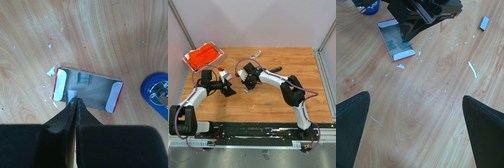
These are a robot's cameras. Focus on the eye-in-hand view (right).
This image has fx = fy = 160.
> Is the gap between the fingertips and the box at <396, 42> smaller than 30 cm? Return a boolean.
true
